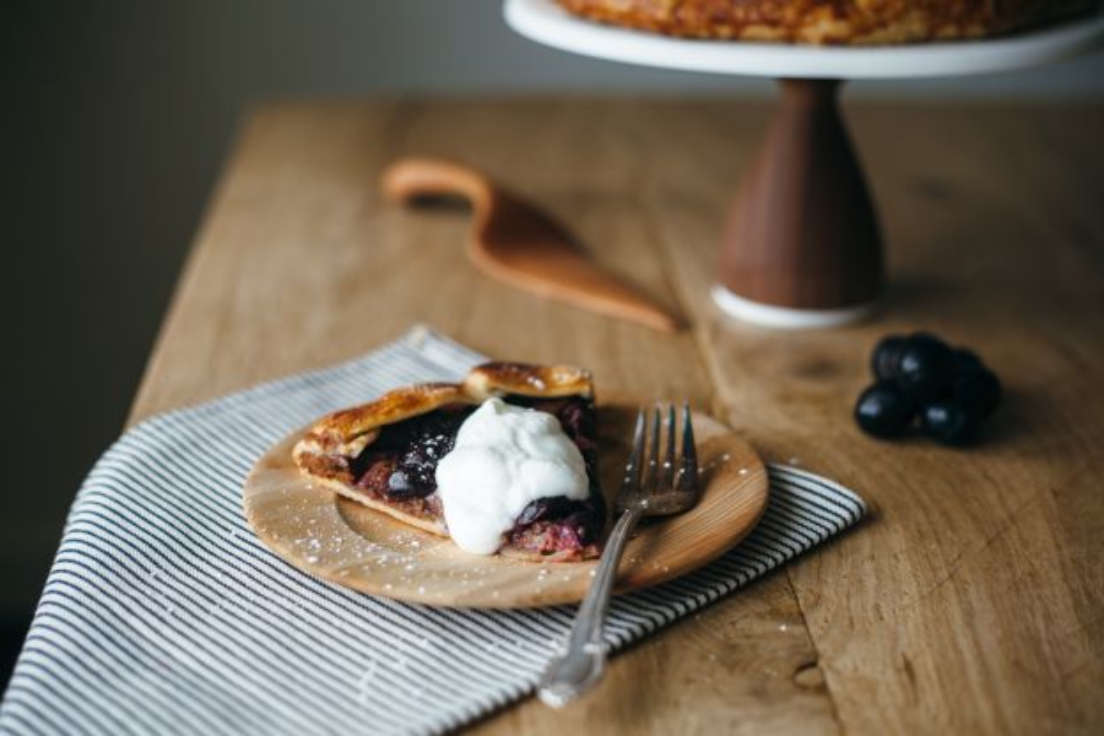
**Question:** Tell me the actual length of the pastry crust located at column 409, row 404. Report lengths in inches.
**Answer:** My estimate is 5.0 inches.

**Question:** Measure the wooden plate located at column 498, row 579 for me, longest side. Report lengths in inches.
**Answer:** Around 7.6 inches long.

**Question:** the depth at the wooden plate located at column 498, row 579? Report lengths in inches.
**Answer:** Looks like 29.2 inches.

